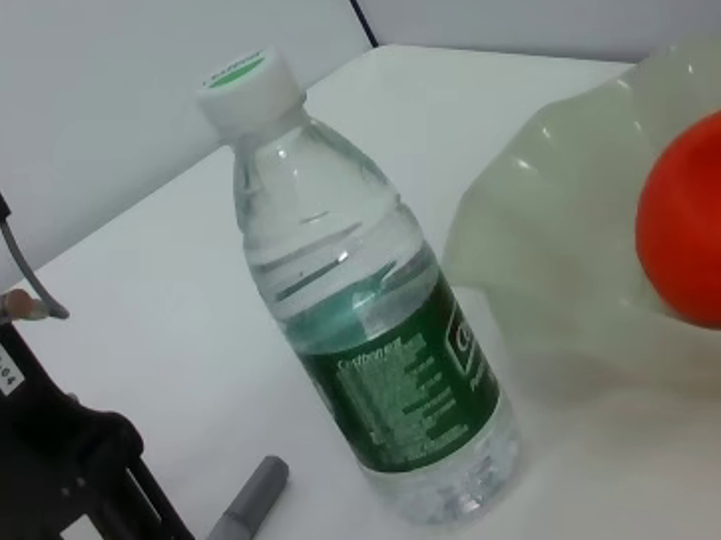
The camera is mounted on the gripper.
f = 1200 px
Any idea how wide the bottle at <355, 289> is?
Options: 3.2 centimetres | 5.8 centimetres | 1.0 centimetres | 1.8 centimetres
5.8 centimetres
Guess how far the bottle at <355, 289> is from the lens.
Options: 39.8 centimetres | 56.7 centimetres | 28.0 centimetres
39.8 centimetres
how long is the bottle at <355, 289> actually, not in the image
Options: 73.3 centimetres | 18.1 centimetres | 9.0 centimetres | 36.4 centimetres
18.1 centimetres
